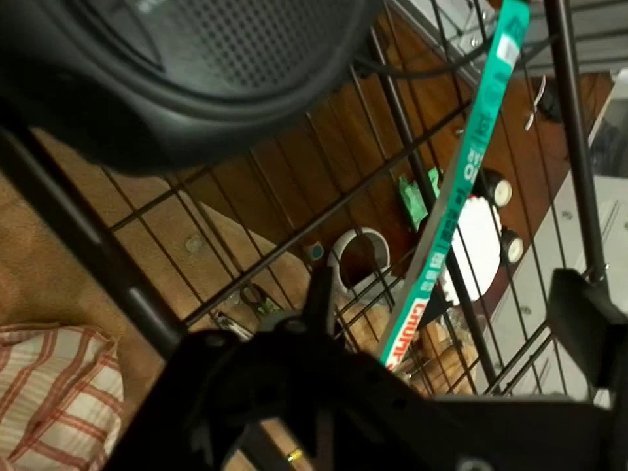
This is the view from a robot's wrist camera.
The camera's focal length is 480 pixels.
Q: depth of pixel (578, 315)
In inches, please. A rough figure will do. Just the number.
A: 5
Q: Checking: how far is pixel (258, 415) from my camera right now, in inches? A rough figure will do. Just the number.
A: 5
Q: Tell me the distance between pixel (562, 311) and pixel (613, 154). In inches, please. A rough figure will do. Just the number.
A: 77
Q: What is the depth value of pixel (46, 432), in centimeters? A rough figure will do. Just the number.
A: 42
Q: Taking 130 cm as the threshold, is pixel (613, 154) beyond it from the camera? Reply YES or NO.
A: YES
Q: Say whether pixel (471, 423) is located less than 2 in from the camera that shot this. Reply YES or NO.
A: NO
